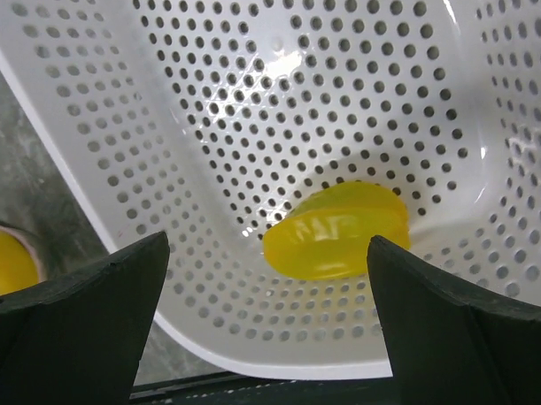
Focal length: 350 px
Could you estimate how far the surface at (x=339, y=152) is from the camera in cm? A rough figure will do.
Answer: 23
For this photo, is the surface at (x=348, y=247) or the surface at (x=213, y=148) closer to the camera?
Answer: surface at (x=348, y=247)
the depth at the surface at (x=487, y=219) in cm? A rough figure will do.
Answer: 20
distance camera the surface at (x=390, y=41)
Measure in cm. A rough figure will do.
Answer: 19
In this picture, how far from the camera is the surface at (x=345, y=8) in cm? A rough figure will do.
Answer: 19
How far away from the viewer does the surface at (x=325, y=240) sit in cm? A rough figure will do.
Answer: 20
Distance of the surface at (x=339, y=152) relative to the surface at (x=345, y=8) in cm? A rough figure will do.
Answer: 8
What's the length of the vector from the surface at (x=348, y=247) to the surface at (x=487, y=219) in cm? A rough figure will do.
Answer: 8
